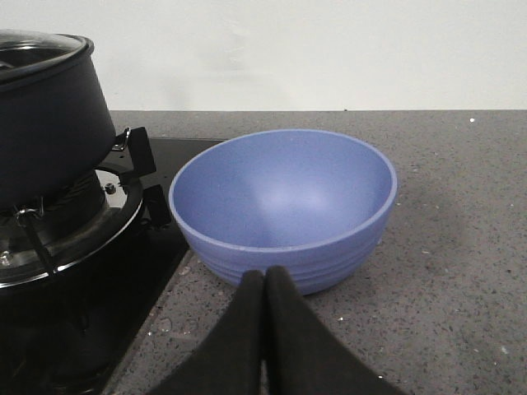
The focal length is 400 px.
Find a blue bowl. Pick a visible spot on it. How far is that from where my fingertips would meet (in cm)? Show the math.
Where the fingertips would meet: at (269, 298), depth ≈ 11.7 cm
Blue bowl: at (282, 208), depth ≈ 33.1 cm
Ahead = object depth − fingertip depth = 33.1 − 11.7 = 21.4 cm
Right of the fingertips ≈ 1.2 cm
Down from the fingertips ≈ -1.6 cm
Distance = √(ahead² + right² + down²) = √(21.4² + 1.2² + (-1.6)²) = 21.5 cm
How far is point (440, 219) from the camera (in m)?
0.323
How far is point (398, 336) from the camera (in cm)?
23.7
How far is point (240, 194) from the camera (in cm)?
31.7
